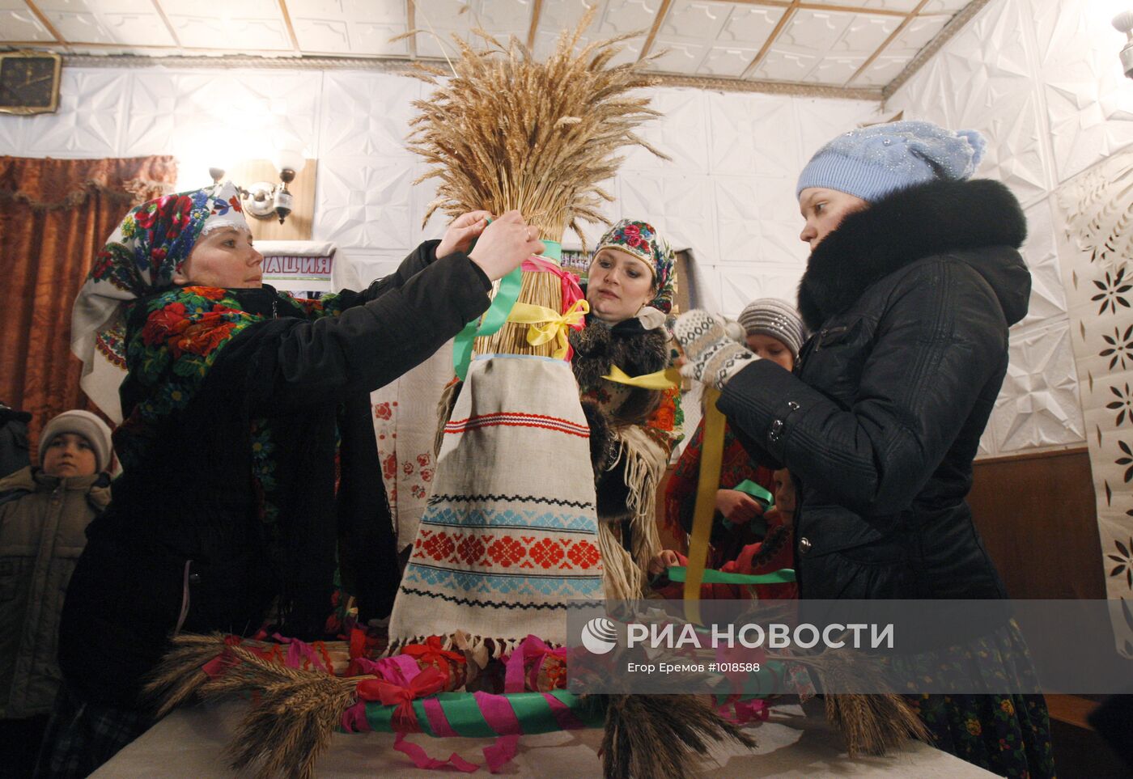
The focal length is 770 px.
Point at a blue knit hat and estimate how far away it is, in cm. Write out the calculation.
Pixel: (892, 158)
Edge pixels: (799, 175), (985, 146)
Size in pixels = sqrt((985 - 799)**2 + (175 - 146)**2) = 188 px
Physical size ~ 31.3 cm
Depth = focal length * physical size / size in pixels = 770 * 31.3 / 188 = 128.2 cm
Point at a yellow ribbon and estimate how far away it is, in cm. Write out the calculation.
Pixel: (705, 501)
Edge pixels: (689, 620), (716, 390)
Size in pixels = sqrt((716 - 689)**2 + (620 - 390)**2) = 232 px
Physical size ~ 37.6 cm
Depth = focal length * physical size / size in pixels = 770 * 37.6 / 232 = 124.8 cm
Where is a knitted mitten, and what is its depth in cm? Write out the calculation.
Pixel: (710, 349)
Edge pixels: (680, 316), (732, 376)
Size in pixels = sqrt((732 - 680)**2 + (376 - 316)**2) = 79 px
Physical size ~ 11.8 cm
Depth = focal length * physical size / size in pixels = 770 * 11.8 / 79 = 115.0 cm
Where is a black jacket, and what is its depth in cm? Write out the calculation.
Pixel: (218, 489)
Edge pixels: (79, 690), (453, 255)
Size in pixels = sqrt((453 - 79)**2 + (690 - 255)**2) = 574 px
Physical size ~ 87.0 cm
Depth = focal length * physical size / size in pixels = 770 * 87.0 / 574 = 116.7 cm
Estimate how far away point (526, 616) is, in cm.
109.8
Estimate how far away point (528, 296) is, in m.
1.321
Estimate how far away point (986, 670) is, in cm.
110.3
